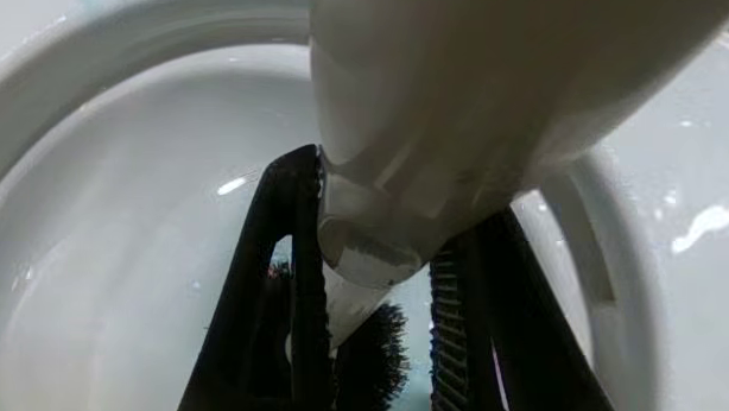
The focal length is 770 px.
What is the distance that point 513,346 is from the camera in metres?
0.090

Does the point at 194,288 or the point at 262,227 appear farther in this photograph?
the point at 194,288

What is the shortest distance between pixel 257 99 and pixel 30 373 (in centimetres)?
17.6

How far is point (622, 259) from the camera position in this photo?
0.288 m

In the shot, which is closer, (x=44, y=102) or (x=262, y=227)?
(x=262, y=227)

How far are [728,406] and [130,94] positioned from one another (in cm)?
26.5

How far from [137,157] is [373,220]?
287 mm

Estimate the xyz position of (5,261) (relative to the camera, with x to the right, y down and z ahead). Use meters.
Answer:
(-0.166, 0.026, 0.339)

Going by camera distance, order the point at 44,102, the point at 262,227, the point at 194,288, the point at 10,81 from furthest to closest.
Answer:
the point at 194,288 → the point at 44,102 → the point at 10,81 → the point at 262,227

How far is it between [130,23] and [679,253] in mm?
216

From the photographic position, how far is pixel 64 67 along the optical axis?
11.32 inches

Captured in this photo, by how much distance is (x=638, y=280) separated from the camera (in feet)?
0.919

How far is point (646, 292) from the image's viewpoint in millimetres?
277

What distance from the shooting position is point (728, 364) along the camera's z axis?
27.2 cm

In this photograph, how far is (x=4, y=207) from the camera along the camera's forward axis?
1.068 feet

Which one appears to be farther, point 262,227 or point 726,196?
point 726,196

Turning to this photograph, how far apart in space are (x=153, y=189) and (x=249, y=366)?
1.018 feet

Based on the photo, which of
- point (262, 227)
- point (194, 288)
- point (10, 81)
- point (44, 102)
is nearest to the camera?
point (262, 227)

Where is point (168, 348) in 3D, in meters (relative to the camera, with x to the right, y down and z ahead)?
(-0.108, 0.077, 0.409)

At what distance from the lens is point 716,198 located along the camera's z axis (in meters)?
0.278

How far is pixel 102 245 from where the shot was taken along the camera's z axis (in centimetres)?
37.7

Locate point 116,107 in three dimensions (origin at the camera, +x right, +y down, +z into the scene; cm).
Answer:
(-11.2, -4.4, 33.6)

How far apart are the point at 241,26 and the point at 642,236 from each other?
174 millimetres
